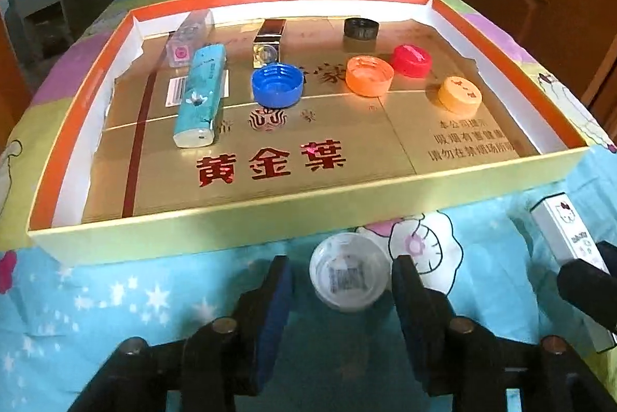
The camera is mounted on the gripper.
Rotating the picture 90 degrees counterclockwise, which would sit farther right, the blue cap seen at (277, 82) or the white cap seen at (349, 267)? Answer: the white cap
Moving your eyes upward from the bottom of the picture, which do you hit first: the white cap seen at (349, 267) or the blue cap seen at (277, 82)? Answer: the white cap
